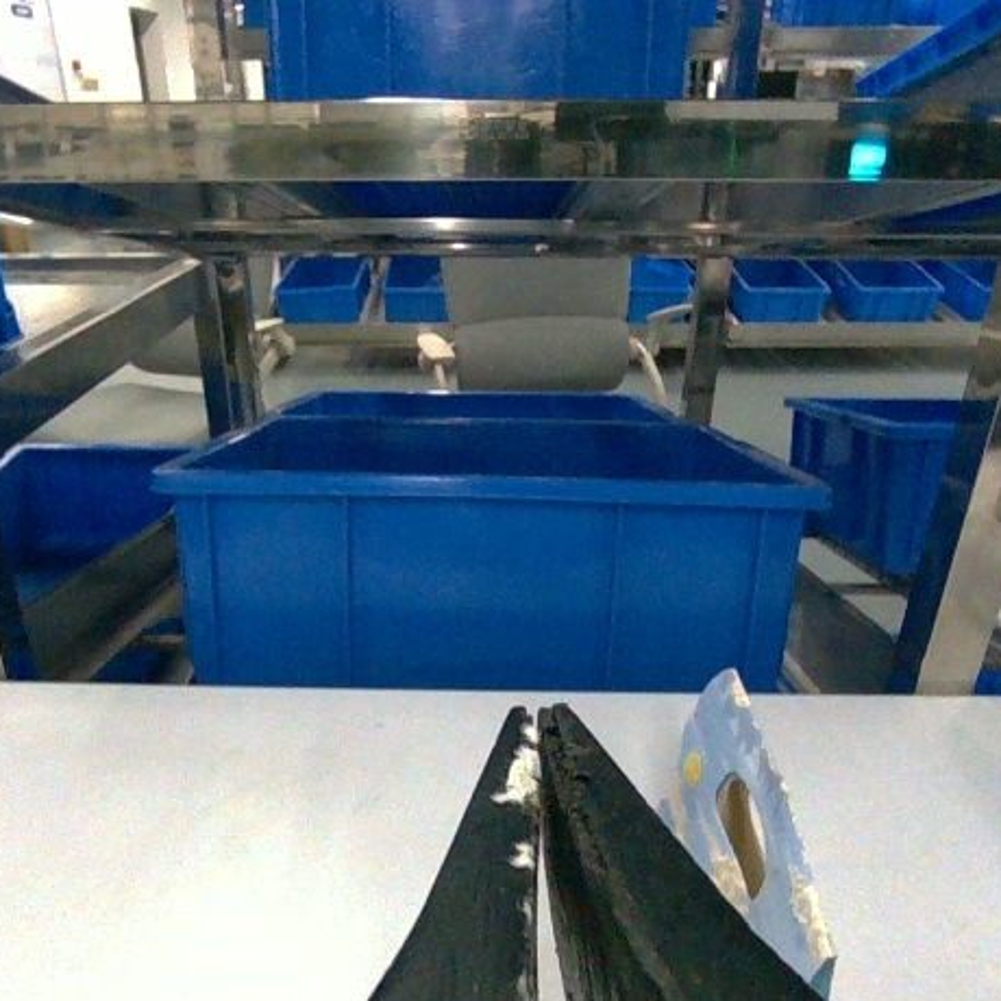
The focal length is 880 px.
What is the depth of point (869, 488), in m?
1.006
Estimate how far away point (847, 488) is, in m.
1.066
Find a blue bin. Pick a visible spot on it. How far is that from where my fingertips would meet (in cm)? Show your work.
Where the fingertips would meet: pixel (538, 737), depth ≈ 10.0 cm
Blue bin: pixel (619, 582), depth ≈ 61.6 cm
Ahead = object depth - fingertip depth = 61.6 - 10.0 = 51.6 cm
Right of the fingertips ≈ 10.1 cm
Down from the fingertips ≈ 0.7 cm
Straight-line distance = √(ahead² + right² + down²) = √(51.6² + 10.1² + 0.7²) = 52.6 cm
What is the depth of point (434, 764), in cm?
51.0
